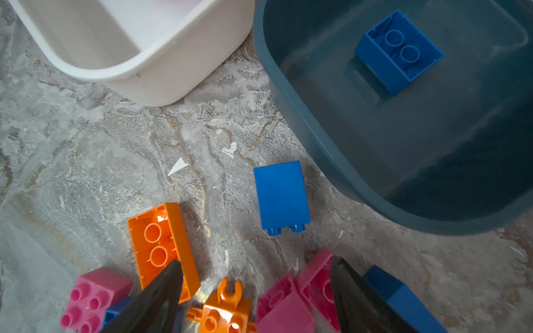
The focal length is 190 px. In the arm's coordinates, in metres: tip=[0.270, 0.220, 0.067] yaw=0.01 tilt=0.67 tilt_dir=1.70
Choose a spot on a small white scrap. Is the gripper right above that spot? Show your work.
Small white scrap: pixel (180, 164)
Where the gripper would land: (258, 245)
Gap right in the image ≈ -0.067 m
Gap up in the image ≈ 0.064 m
Image right, in the arm's axes = (cos(yaw), sin(yaw)) = (cos(0.01), sin(0.01)) = (1.000, 0.010)
Image up, in the arm's axes = (-sin(yaw), cos(yaw)) = (-0.010, 1.000)
Move = gap right × image right + gap up × image up = -0.067 × (1.000, 0.010) + 0.064 × (-0.010, 1.000) = (-0.068, 0.063) m
Target = tip + move = (0.270, 0.220) + (-0.068, 0.063) = (0.202, 0.283) m
Length of the move = √((-0.068)² + 0.063²) = 0.093 m
Lined up (within 0.02 m)? 0.093 ≥ 0.02, so no
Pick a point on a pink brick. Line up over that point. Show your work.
Pink brick: pixel (284, 315)
Where the gripper would land: (258, 245)
Gap right in the image ≈ 0.018 m
Gap up in the image ≈ -0.030 m
Image right, in the arm's axes = (cos(yaw), sin(yaw)) = (cos(0.01), sin(0.01)) = (1.000, 0.010)
Image up, in the arm's axes = (-sin(yaw), cos(yaw)) = (-0.010, 1.000)
Move = gap right × image right + gap up × image up = 0.018 × (1.000, 0.010) + (-0.030) × (-0.010, 1.000) = (0.018, -0.030) m
Target = tip + move = (0.270, 0.220) + (0.018, -0.030) = (0.288, 0.190) m
Length of the move = √(0.018² + (-0.030)²) = 0.035 m
Lined up already (within 0.02 m)? 0.035 ≥ 0.02, so no
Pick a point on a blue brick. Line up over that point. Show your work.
Blue brick: pixel (395, 50)
Where the gripper would land: (258, 245)
Gap right in the image ≈ 0.108 m
Gap up in the image ≈ 0.137 m
Image right, in the arm's axes = (cos(yaw), sin(yaw)) = (cos(0.01), sin(0.01)) = (1.000, 0.010)
Image up, in the arm's axes = (-sin(yaw), cos(yaw)) = (-0.010, 1.000)
Move = gap right × image right + gap up × image up = 0.108 × (1.000, 0.010) + 0.137 × (-0.010, 1.000) = (0.107, 0.138) m
Target = tip + move = (0.270, 0.220) + (0.107, 0.138) = (0.377, 0.358) m
Length of the move = √(0.107² + 0.138²) = 0.175 m
Lined up already (within 0.02 m)? 0.175 ≥ 0.02, so no
